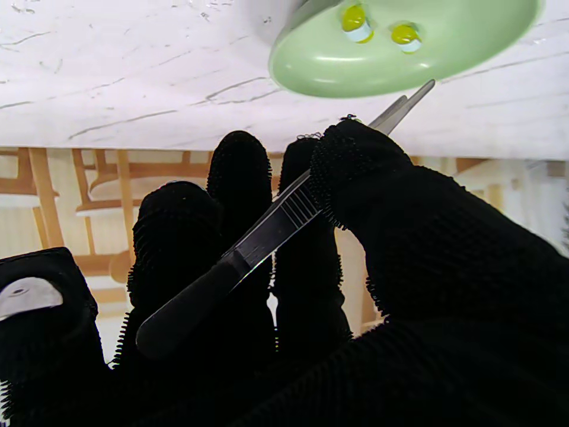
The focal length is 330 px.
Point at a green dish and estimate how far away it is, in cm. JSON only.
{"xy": [322, 66], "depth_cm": 15.9}
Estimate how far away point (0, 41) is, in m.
0.15
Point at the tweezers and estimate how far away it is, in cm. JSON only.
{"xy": [177, 318], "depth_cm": 8.7}
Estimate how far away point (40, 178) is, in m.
0.40
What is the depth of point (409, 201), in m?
0.07
